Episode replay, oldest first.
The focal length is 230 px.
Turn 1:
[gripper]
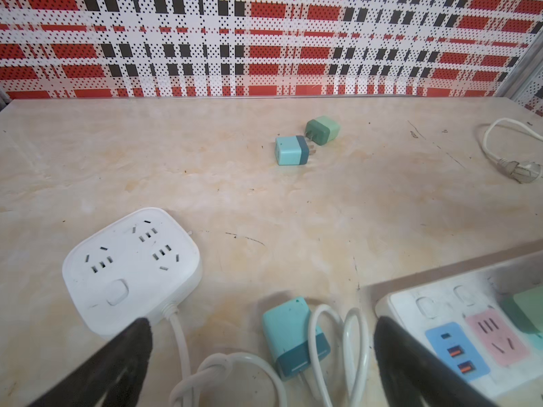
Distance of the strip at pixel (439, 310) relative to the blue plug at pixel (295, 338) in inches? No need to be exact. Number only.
5
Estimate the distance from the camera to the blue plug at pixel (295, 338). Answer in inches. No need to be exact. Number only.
7
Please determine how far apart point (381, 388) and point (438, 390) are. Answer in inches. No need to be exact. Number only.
6
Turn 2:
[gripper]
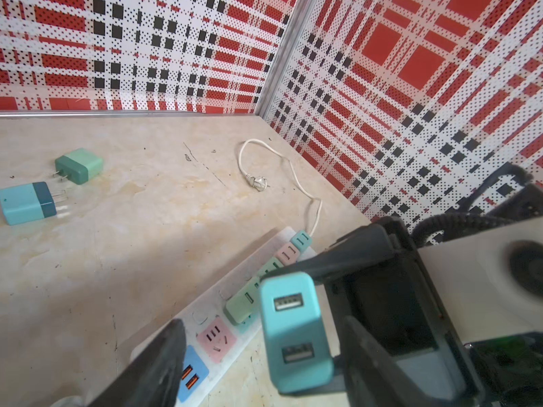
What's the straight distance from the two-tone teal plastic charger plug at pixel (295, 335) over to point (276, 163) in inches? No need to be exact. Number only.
22
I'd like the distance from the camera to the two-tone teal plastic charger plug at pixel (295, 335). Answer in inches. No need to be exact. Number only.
4
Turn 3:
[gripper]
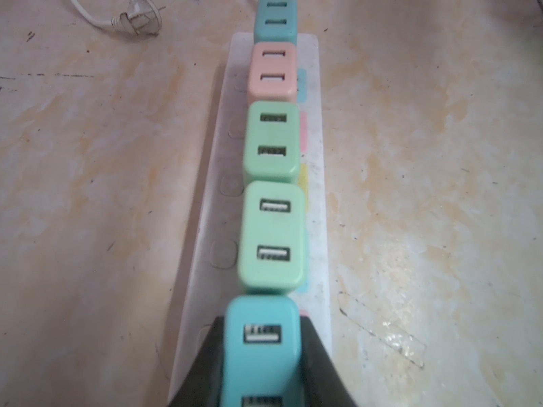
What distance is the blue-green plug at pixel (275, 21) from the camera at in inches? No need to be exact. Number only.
6
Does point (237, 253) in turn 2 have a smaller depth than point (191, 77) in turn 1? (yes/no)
Yes.
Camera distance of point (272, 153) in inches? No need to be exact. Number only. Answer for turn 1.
15
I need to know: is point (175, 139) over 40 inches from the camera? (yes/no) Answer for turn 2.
No.
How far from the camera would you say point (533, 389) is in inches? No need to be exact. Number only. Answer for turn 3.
5
